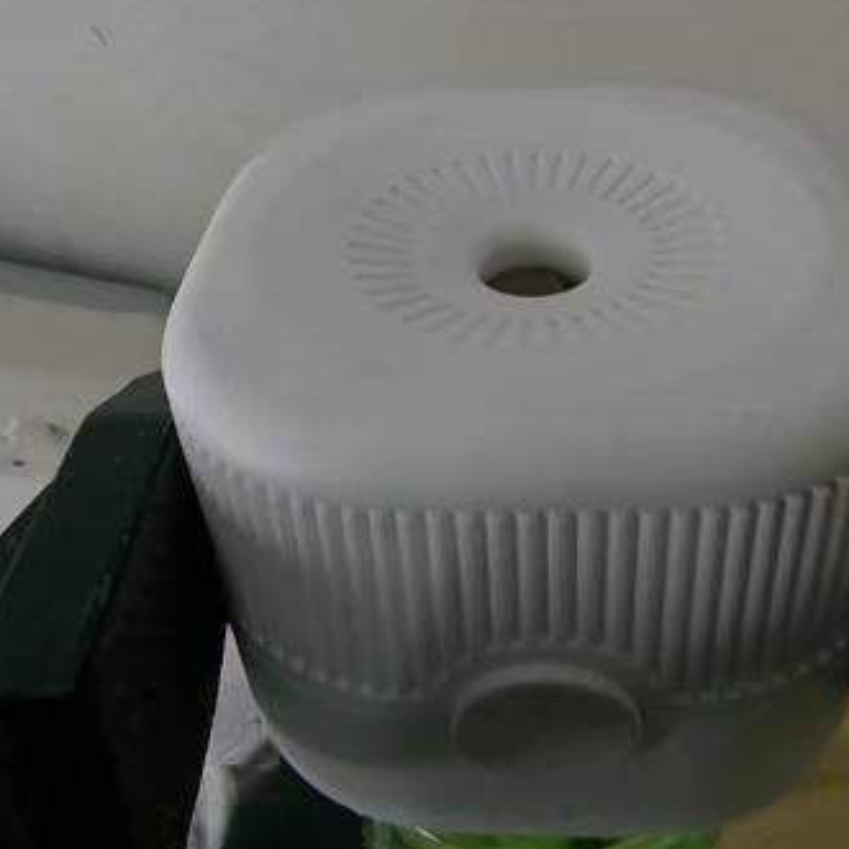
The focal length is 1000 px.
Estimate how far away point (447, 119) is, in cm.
9.6
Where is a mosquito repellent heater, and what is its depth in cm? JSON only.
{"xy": [550, 375], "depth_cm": 6.5}
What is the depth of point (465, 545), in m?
0.062
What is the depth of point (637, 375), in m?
0.065
